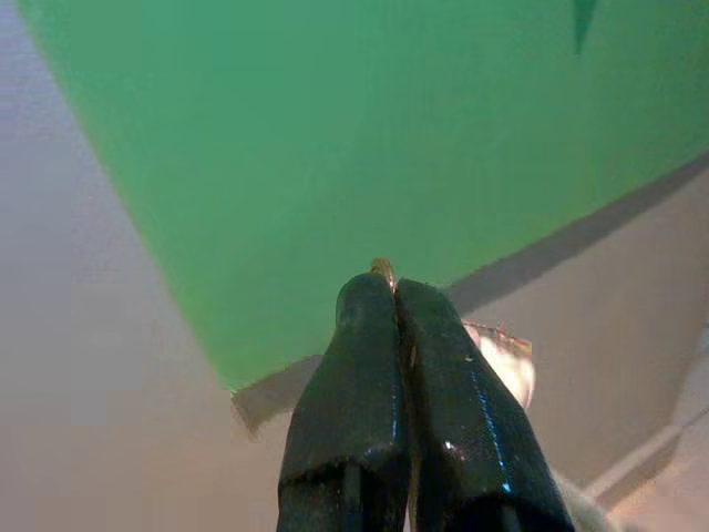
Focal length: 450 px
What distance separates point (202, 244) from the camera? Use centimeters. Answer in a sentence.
Point (202, 244) has a depth from the camera of 21.7 centimeters.

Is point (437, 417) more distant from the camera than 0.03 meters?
Yes

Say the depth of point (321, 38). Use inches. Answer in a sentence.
Point (321, 38) sits 8.0 inches from the camera.

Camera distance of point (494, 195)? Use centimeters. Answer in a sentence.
From where the picture was taken, point (494, 195) is about 29.7 centimeters away.

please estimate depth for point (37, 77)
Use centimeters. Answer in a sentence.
Point (37, 77) sits 16.5 centimeters from the camera.

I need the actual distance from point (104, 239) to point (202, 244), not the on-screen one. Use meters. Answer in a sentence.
As the crow flies, point (104, 239) to point (202, 244) is 0.042 meters.

